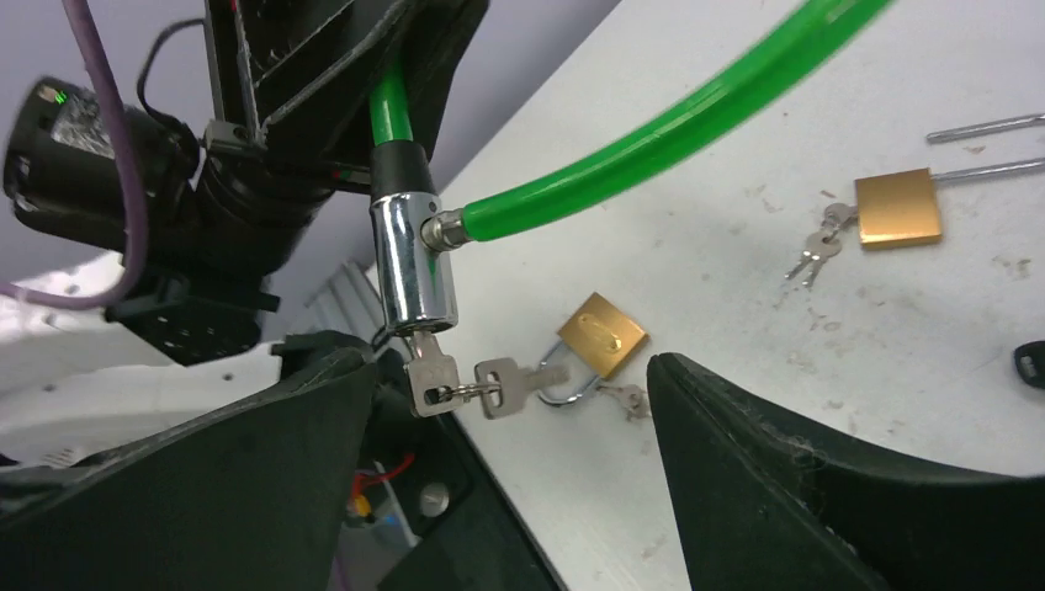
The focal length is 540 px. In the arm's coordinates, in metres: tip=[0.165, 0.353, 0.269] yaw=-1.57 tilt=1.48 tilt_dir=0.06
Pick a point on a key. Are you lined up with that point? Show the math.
Key: at (821, 245)
Where the gripper would land if lowered straight down: (740, 519)
Offset right in the picture ≈ 0.099 m
Offset up in the picture ≈ 0.179 m
Picture right, in the arm's axes = (cos(yaw), sin(yaw)) = (cos(-1.57), sin(-1.57)) = (0.001, -1.000)
Picture up, in the arm's axes = (-sin(yaw), cos(yaw)) = (1.000, 0.001)
Move = offset right * picture right + offset up * picture up = 0.099 * (0.001, -1.000) + 0.179 * (1.000, 0.001) = (0.179, -0.099) m
New position = tip + move = (0.165, 0.353) + (0.179, -0.099) = (0.344, 0.254) m
Length of the move = sqrt(0.179^2 + (-0.099)^2) = 0.205 m
Lined up (within 0.02 m)? 0.205 >= 0.02, so no
